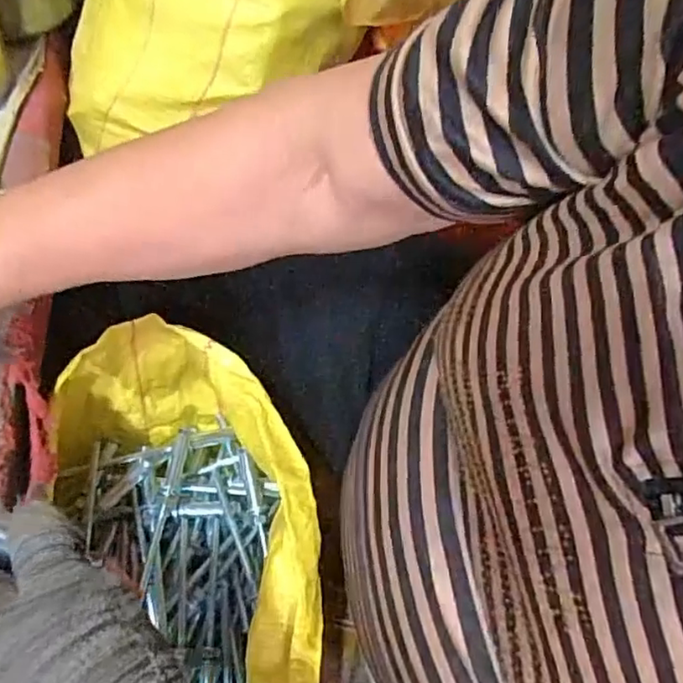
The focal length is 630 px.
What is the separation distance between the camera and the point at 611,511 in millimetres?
215

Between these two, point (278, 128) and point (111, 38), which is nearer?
point (278, 128)

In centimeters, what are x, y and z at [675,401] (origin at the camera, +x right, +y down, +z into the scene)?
(9.5, 1.8, 20.1)

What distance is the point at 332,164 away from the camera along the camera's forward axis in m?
0.301

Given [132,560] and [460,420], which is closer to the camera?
[460,420]

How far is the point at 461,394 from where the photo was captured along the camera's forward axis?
0.897 ft

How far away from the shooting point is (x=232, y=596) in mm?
439

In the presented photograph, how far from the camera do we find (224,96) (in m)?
0.490

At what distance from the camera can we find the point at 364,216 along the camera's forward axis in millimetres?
323

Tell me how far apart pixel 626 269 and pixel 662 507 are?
76mm

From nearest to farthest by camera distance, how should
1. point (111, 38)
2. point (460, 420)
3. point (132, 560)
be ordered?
point (460, 420)
point (132, 560)
point (111, 38)

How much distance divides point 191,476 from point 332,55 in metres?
0.353

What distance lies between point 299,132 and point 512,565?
0.209 metres

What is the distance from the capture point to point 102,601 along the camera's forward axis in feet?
0.677

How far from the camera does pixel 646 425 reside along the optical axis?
0.674ft

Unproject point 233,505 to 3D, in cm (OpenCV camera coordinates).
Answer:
(-8.7, 12.5, 46.8)

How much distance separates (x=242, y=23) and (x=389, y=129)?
0.257 metres

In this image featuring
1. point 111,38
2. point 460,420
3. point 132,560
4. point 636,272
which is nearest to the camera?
point 636,272

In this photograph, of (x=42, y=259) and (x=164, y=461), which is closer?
(x=42, y=259)

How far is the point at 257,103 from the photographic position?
1.010ft

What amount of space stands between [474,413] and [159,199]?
0.180 metres

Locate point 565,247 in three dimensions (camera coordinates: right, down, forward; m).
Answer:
(0.081, -0.035, 0.253)

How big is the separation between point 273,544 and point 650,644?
0.244m
